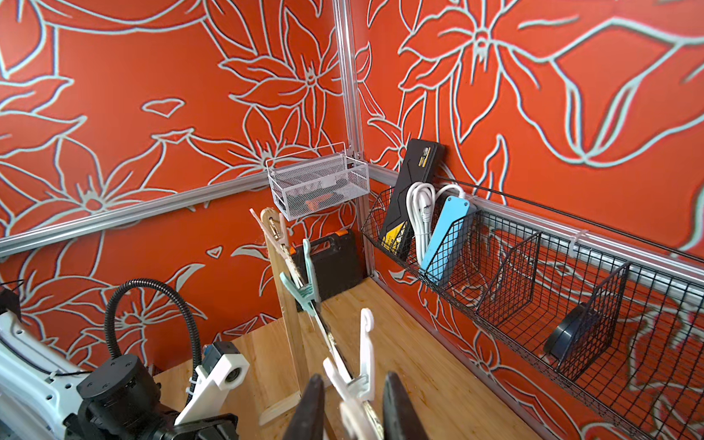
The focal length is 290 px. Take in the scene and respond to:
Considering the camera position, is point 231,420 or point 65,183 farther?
point 65,183

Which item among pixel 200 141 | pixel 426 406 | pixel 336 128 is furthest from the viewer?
pixel 336 128

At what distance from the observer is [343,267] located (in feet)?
3.21

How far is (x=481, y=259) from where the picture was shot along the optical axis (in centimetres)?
60.4

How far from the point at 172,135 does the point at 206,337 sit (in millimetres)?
563

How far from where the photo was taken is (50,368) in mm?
378

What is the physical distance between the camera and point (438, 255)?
20.09 inches

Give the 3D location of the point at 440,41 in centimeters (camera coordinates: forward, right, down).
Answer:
(54.3, 16.7, -31.3)

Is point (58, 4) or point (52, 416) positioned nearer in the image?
point (52, 416)

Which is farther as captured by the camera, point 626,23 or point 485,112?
point 485,112

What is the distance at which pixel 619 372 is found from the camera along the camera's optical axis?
1.387 ft

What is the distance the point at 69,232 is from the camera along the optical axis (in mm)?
644

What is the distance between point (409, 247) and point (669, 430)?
1.478ft

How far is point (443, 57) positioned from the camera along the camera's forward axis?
0.55m

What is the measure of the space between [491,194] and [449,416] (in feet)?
1.44

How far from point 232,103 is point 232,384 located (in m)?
0.63

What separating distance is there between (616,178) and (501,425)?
48.4cm

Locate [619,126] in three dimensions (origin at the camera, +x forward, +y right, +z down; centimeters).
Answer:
(34.6, 32.7, -10.6)

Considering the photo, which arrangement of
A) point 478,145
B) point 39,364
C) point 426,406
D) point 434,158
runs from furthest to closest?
1. point 426,406
2. point 434,158
3. point 478,145
4. point 39,364

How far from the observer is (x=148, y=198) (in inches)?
28.04

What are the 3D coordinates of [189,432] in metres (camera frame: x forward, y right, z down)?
(0.304, -0.175, 0.213)

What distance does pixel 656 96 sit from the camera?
0.31 metres

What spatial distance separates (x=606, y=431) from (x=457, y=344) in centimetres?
32.4
